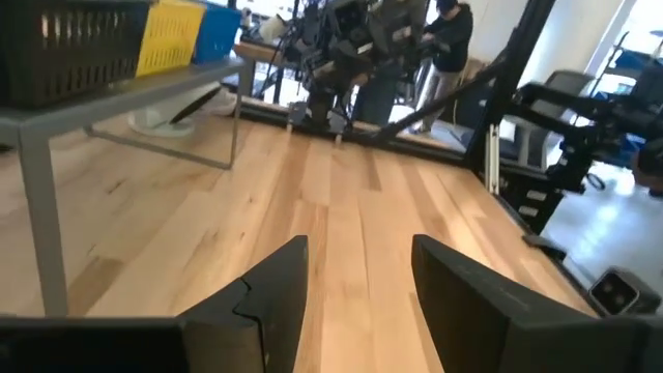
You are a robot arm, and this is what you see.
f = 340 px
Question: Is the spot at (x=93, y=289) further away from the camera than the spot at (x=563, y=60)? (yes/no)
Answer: No

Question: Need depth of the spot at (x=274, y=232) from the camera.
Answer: About 385 mm.

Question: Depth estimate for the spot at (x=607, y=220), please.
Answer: It's about 3260 mm away.

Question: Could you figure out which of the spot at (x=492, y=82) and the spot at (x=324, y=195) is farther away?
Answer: That's the spot at (x=492, y=82).

